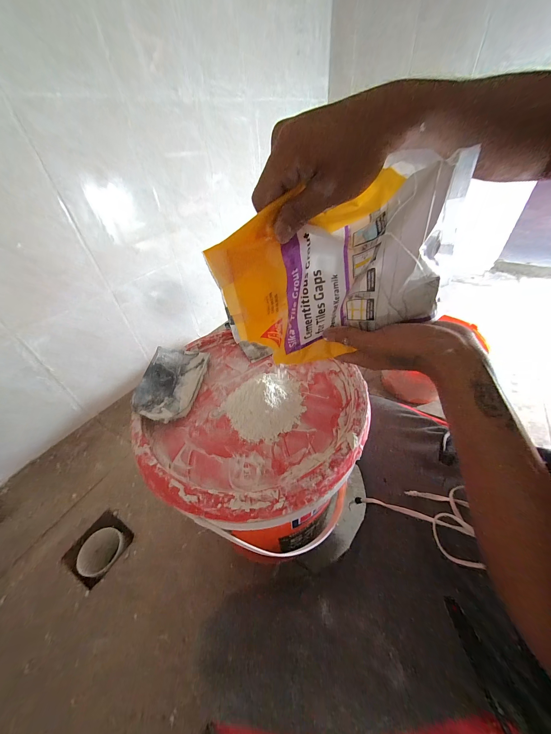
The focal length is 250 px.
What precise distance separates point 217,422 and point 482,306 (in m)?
1.580

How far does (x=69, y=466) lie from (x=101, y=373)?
28.0cm

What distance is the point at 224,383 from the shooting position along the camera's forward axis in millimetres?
368

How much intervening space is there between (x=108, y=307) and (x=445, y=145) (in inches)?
33.28

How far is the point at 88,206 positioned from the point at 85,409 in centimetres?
58.3

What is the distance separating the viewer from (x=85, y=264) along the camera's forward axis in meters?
0.682

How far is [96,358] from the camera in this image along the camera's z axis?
0.784 m

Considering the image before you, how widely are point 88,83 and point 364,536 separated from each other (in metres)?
1.077

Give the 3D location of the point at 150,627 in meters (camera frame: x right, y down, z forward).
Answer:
(-0.227, 0.475, 0.463)

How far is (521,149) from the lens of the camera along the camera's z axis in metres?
0.256

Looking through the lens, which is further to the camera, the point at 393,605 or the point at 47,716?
the point at 47,716

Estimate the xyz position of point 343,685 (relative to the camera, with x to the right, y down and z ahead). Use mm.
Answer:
(73, 338, 270)

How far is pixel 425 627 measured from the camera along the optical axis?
0.300m

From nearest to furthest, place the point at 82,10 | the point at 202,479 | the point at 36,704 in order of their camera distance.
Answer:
the point at 202,479
the point at 36,704
the point at 82,10

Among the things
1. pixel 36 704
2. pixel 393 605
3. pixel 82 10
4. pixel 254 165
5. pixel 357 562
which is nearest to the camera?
pixel 393 605

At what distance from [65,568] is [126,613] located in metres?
0.177

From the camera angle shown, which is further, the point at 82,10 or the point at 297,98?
the point at 297,98

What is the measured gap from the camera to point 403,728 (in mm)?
253

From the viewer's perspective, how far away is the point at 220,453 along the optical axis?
11.34 inches

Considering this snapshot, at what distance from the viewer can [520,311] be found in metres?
1.285

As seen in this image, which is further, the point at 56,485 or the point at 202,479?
the point at 56,485

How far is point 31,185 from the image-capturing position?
21.82 inches

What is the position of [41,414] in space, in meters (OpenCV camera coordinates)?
(-0.663, 0.135, 0.722)
